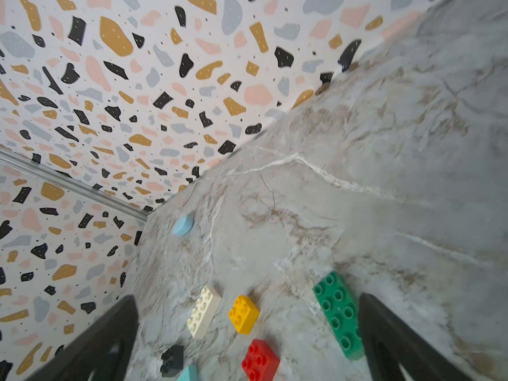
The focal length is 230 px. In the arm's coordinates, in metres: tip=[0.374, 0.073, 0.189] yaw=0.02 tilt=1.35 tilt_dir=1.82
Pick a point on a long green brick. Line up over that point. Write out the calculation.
Long green brick: pixel (337, 313)
Where the gripper would land: (405, 364)
Offset right in the picture ≈ -0.036 m
Offset up in the picture ≈ 0.038 m
Picture right, in the arm's axes = (cos(yaw), sin(yaw)) = (cos(0.02), sin(0.02)) = (1.000, 0.020)
Picture up, in the arm's axes = (-sin(yaw), cos(yaw)) = (-0.020, 1.000)
Move = offset right · picture right + offset up · picture up = -0.036 · (1.000, 0.020) + 0.038 · (-0.020, 1.000) = (-0.037, 0.037) m
New position = tip + move = (0.374, 0.073) + (-0.037, 0.037) = (0.337, 0.110) m
Length of the move = √((-0.037)² + 0.037²) = 0.052 m
Lined up before the move (within 0.02 m)? 0.052 ≥ 0.02, so no
